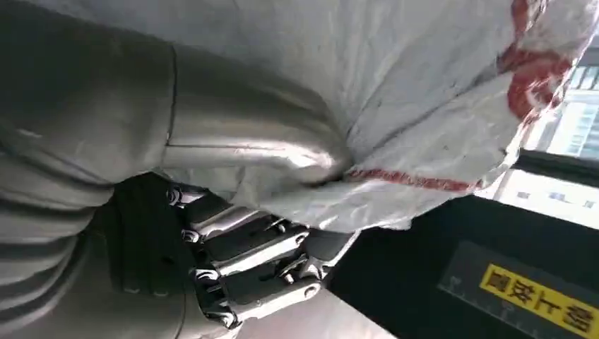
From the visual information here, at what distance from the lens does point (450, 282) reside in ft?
0.892

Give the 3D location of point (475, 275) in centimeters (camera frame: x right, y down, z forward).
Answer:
(15.2, 9.0, 26.4)

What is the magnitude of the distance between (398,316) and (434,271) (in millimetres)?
53

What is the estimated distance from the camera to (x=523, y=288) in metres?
0.242

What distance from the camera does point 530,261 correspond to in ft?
0.815

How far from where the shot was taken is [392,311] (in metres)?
0.285

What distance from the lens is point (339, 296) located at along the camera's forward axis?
318mm

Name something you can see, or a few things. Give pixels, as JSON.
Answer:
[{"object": "parcel", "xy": [439, 106]}]

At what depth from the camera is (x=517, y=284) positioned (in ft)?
0.805

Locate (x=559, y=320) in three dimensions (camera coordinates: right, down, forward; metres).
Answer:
(0.191, 0.109, 0.223)

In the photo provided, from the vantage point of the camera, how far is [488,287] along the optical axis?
0.838ft

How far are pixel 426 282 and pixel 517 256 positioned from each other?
3.06 inches

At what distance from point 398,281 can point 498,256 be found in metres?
0.089

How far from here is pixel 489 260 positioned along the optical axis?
0.263m
